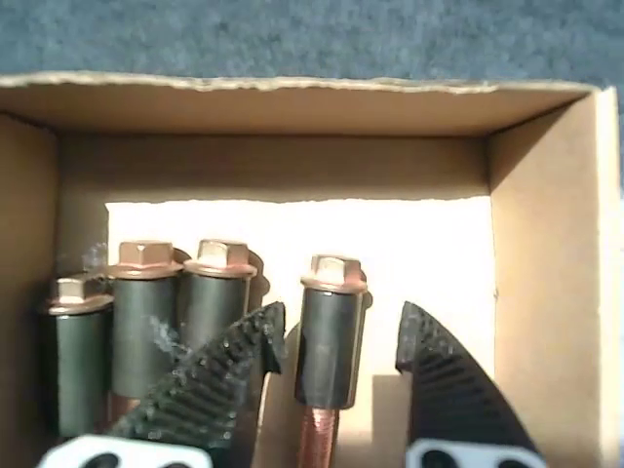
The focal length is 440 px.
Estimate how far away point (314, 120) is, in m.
0.121
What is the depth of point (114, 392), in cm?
12.4
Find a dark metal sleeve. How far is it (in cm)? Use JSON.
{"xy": [330, 327], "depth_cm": 11.9}
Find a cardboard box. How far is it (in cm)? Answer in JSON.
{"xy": [471, 194], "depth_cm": 14.5}
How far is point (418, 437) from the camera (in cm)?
7.8
